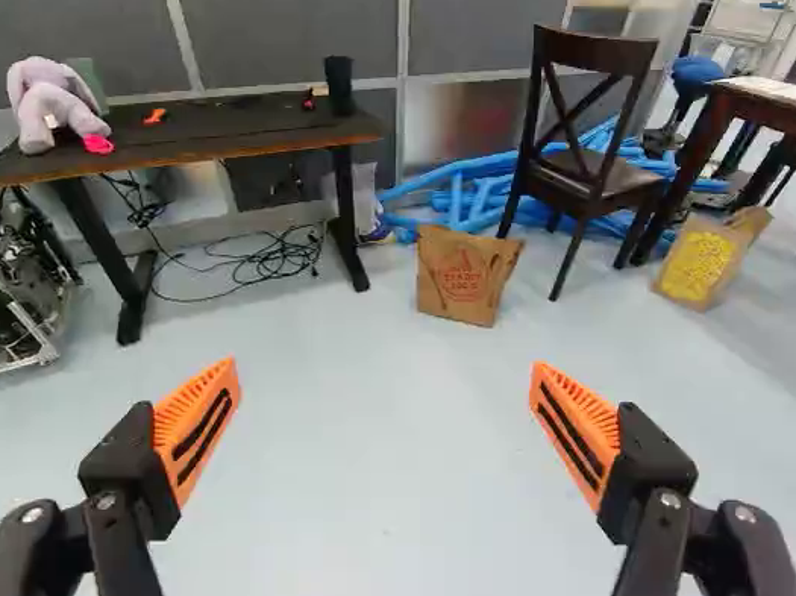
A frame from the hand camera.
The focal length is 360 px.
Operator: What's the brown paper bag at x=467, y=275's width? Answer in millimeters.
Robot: It's about 317 mm across.
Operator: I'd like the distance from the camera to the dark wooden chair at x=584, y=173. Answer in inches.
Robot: I'd estimate 47.3 in.
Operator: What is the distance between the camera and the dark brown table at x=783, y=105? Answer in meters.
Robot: Roughly 1.045 m from the viewpoint.
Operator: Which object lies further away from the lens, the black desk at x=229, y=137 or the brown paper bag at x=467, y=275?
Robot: The brown paper bag is the more distant one.
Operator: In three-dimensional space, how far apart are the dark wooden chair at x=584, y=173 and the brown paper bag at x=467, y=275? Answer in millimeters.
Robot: Somewhere around 502 mm.
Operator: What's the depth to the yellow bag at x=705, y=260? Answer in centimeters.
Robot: Approximately 137.8 cm.
